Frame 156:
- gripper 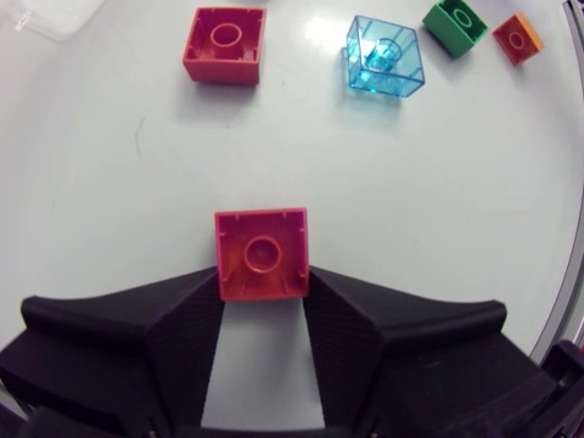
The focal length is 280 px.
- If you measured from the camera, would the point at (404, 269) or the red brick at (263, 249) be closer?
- the red brick at (263, 249)
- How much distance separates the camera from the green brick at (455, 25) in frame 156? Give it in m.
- 0.103 meters
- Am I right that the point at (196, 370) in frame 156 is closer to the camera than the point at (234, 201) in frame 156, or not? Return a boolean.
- true
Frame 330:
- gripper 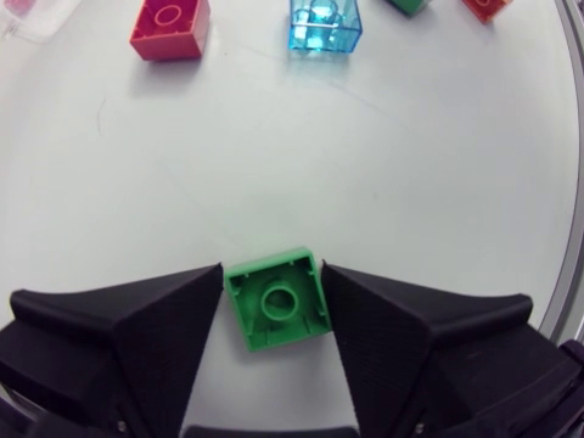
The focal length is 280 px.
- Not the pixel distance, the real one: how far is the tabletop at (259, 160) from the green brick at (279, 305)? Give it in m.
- 0.061 meters
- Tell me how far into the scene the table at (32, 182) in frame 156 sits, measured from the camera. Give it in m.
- 0.103 meters
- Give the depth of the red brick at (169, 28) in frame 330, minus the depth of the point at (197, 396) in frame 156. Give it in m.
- 0.025 meters
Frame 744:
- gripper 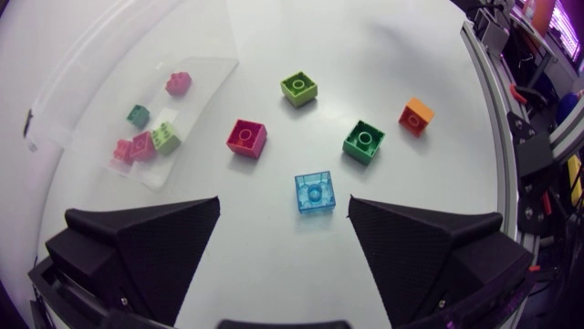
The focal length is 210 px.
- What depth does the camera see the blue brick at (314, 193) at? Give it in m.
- 0.176 meters
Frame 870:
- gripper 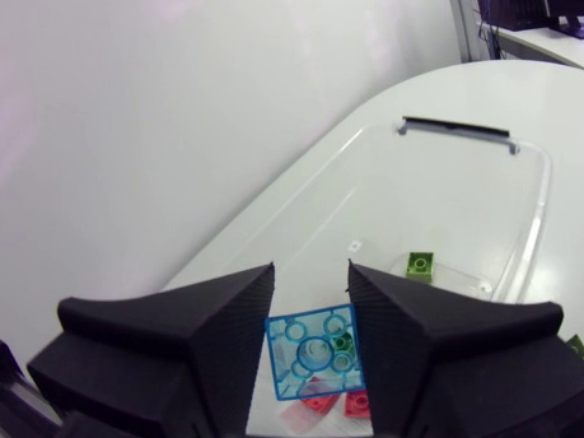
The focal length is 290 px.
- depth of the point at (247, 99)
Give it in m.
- 0.532 meters
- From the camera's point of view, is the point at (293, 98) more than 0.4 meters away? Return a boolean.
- true
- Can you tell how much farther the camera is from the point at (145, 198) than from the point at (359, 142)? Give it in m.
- 0.200 meters
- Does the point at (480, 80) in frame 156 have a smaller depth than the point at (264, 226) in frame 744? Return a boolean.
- true
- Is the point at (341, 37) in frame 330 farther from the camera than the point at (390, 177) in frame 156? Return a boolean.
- false
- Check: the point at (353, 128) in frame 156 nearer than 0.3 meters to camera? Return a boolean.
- true
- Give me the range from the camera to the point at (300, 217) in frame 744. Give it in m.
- 0.185 meters
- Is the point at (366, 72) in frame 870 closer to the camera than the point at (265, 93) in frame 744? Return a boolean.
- false
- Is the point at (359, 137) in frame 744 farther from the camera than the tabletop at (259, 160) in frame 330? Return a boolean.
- true
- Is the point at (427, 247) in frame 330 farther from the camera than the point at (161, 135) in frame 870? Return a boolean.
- false
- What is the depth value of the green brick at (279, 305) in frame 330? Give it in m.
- 0.105 meters
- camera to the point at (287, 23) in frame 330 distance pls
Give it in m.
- 0.115 meters
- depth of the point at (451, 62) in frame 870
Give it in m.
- 1.076 meters
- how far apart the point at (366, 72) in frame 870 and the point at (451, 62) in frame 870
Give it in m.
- 0.736 meters
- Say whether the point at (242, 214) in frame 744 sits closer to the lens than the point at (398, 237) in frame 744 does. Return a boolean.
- false
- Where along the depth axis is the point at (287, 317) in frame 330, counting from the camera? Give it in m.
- 0.098 meters
